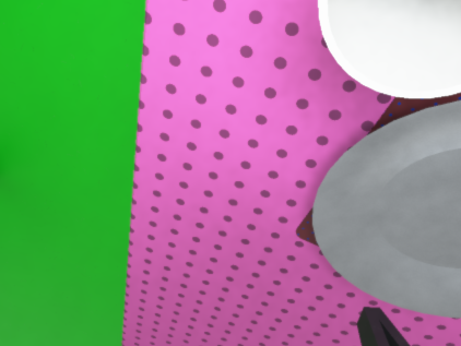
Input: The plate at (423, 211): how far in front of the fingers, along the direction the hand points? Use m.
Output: Roughly 0.163 m.
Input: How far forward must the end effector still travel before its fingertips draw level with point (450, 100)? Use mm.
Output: Roughly 164 mm.
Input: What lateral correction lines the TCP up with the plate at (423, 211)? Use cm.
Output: 15.9 cm to the right.
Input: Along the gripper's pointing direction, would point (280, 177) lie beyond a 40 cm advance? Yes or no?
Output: No.
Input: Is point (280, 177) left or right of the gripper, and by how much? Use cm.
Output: 5.7 cm to the right.
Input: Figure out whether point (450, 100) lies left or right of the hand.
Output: Right.
